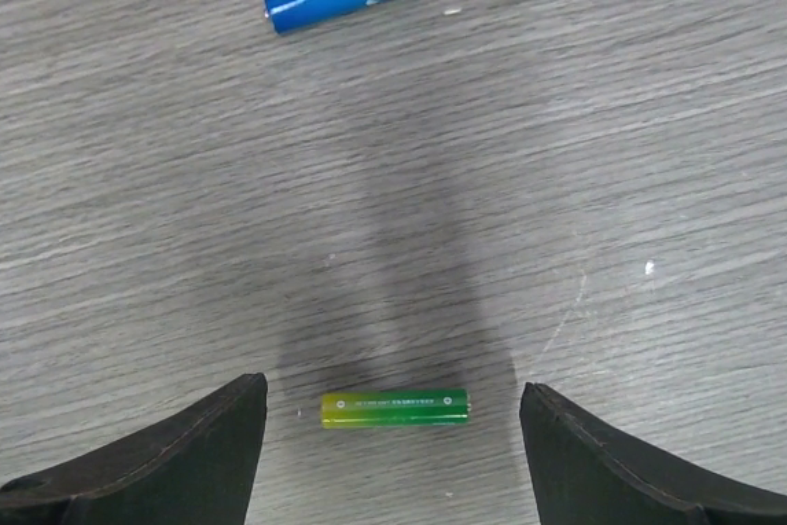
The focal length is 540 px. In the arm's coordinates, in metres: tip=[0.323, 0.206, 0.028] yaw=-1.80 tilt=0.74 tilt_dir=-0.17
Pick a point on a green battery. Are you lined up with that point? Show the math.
Green battery: at (425, 406)
Where the gripper would land if it went straight down: (393, 387)
Error right in the picture: about 0.009 m
Error up in the picture: about -0.005 m
Picture right, in the arm's axes = (cos(yaw), sin(yaw)) = (cos(-1.80), sin(-1.80)) = (-0.227, -0.974)
Picture up, in the arm's axes = (-sin(yaw), cos(yaw)) = (0.974, -0.227)
Move = error right * picture right + error up * picture up = 0.009 * (-0.227, -0.974) + (-0.005) * (0.974, -0.227) = (-0.007, -0.008) m
Goal = tip + move = (0.323, 0.206) + (-0.007, -0.008) = (0.316, 0.198) m
Length of the move = sqrt((-0.007)^2 + (-0.008)^2) = 0.011 m
Lined up (within 0.02 m)? 0.011 < 0.02, so yes
